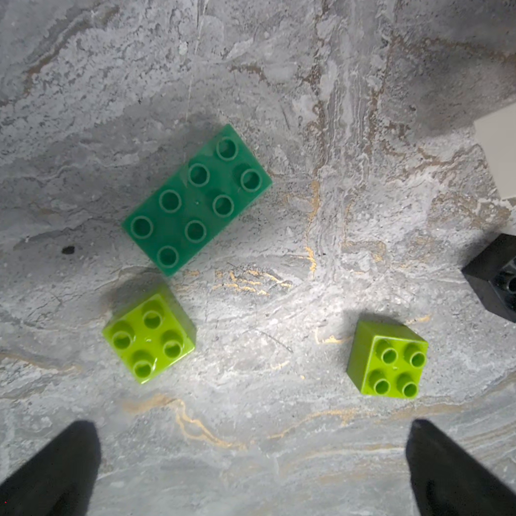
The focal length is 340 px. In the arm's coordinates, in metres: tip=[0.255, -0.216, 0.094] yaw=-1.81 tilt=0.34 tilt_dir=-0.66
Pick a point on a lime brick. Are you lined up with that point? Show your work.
Lime brick: at (390, 351)
Spot straight below the gripper: (232, 331)
Gap right in the picture ~ 0.078 m
Gap up in the picture ~ -0.007 m
Picture right, in the arm's axes = (cos(yaw), sin(yaw)) = (cos(-1.81), sin(-1.81)) = (-0.237, -0.972)
Picture up, in the arm's axes = (-sin(yaw), cos(yaw)) = (0.972, -0.237)
Move = gap right * picture right + gap up * picture up = 0.078 * (-0.237, -0.972) + (-0.007) * (0.972, -0.237) = (-0.025, -0.074) m
Goal = tip + move = (0.255, -0.216) + (-0.025, -0.074) = (0.230, -0.290) m
Distance to move = sqrt((-0.025)**2 + (-0.074)**2) = 0.078 m
Lined up (within 0.02 m)? 0.078 >= 0.02, so no
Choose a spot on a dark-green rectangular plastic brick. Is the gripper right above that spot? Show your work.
Dark-green rectangular plastic brick: at (222, 178)
Spot straight below the gripper: (232, 331)
Gap right in the picture ~ -0.004 m
Gap up in the picture ~ 0.073 m
Picture right, in the arm's axes = (cos(yaw), sin(yaw)) = (cos(-1.81), sin(-1.81)) = (-0.237, -0.972)
Picture up, in the arm's axes = (-sin(yaw), cos(yaw)) = (0.972, -0.237)
Move = gap right * picture right + gap up * picture up = -0.004 * (-0.237, -0.972) + 0.073 * (0.972, -0.237) = (0.072, -0.013) m
Goal = tip + move = (0.255, -0.216) + (0.072, -0.013) = (0.327, -0.229) m
Distance to move = sqrt(0.072**2 + (-0.013)**2) = 0.073 m
Lined up (within 0.02 m)? 0.073 >= 0.02, so no
